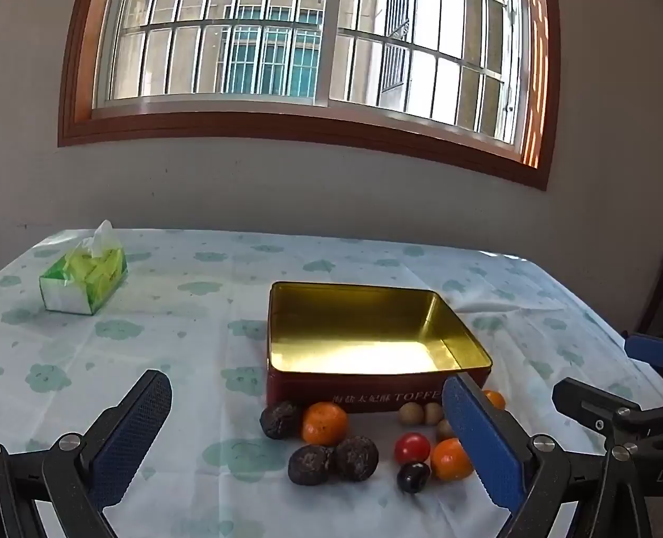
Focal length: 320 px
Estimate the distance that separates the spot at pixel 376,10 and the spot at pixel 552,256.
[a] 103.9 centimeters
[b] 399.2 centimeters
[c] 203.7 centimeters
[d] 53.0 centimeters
a
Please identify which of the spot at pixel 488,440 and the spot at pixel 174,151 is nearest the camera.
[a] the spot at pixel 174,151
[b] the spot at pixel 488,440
b
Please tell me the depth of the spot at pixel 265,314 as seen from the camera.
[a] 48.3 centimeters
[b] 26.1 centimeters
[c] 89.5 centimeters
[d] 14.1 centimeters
a
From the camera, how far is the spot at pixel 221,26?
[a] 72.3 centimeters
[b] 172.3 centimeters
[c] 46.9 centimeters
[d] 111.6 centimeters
a
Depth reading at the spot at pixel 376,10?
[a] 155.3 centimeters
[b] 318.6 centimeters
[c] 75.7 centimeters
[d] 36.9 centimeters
c
